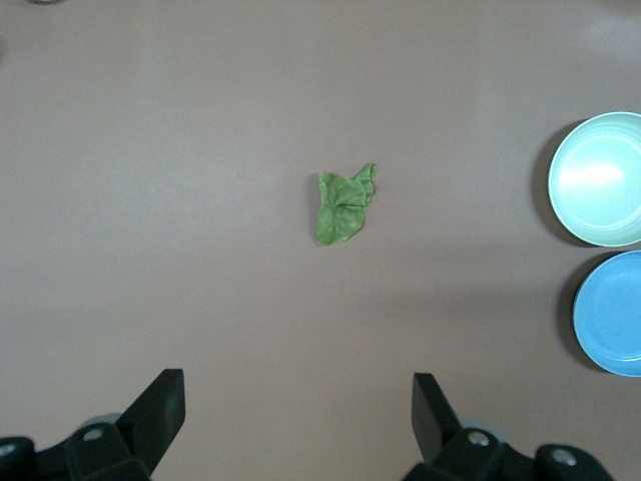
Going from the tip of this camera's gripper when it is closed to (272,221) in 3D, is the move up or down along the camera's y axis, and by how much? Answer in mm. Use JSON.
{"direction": "up", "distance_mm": 98}

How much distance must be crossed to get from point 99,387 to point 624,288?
33.36 inches

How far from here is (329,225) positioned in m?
0.593

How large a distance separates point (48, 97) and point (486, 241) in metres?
0.716

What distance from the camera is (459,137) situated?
59.4 centimetres

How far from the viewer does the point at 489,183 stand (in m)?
0.598

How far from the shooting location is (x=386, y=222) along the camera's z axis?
23.79 inches

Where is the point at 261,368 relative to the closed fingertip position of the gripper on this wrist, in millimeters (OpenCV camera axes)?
(-89, 136, 459)

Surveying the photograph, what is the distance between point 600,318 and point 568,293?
0.058m

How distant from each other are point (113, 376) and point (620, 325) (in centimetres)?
80.8

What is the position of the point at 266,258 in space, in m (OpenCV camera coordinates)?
(-0.089, 0.021, 0.610)

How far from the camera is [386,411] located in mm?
624

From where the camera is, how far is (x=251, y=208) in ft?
1.986

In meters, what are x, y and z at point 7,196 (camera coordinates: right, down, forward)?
(-0.500, -0.076, 0.608)

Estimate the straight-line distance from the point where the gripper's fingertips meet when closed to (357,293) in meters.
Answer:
0.453

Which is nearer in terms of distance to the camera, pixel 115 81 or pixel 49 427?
pixel 115 81

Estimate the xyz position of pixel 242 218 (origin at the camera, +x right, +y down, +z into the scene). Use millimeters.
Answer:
(-126, -40, 607)

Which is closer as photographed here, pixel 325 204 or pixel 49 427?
pixel 325 204

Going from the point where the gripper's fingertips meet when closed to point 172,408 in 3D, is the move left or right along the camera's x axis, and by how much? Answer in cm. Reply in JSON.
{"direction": "left", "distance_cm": 4.4}

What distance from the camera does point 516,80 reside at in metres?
0.586

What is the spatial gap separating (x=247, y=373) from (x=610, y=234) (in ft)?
1.981

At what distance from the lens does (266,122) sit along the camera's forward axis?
1.954ft

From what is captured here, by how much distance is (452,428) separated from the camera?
0.373ft

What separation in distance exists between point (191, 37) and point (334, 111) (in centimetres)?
24.5
